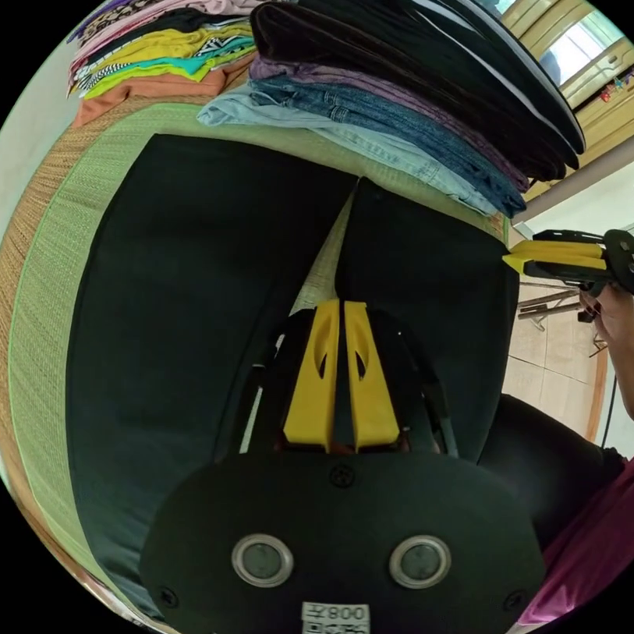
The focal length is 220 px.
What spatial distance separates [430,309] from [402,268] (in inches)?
2.86

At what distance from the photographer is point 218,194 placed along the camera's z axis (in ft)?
0.887

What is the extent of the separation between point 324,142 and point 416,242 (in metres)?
0.234

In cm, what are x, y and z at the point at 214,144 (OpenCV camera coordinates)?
(-18.3, -28.5, 27.8)

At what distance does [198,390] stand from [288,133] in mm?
416

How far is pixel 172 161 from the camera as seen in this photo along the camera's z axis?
10.46 inches

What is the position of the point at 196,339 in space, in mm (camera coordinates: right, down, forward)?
(-148, 28, 246)

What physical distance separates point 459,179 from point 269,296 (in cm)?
36.7

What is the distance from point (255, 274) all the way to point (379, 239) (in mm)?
177

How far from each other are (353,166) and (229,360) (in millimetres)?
344

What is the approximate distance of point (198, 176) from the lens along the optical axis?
0.269 m

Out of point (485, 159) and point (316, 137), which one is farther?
point (316, 137)

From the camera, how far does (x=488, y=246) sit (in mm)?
310

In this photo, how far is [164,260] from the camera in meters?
0.250

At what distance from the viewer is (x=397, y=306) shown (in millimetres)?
282

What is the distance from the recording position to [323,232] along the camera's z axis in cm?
28.3

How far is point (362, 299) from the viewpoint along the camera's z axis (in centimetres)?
27.6

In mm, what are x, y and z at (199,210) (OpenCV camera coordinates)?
(-169, -146, 264)

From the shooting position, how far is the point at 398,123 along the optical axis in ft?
0.723
